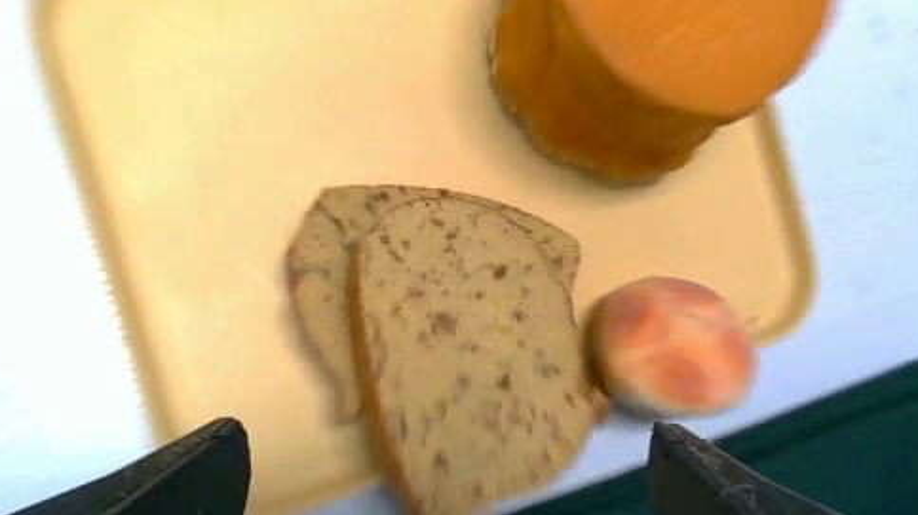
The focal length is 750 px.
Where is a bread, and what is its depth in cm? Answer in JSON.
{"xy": [462, 318], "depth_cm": 25.8}
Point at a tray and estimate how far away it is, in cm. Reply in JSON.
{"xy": [240, 71], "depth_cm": 28.0}
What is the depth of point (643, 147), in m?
0.293
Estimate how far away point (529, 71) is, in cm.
28.8
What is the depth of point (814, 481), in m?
0.341
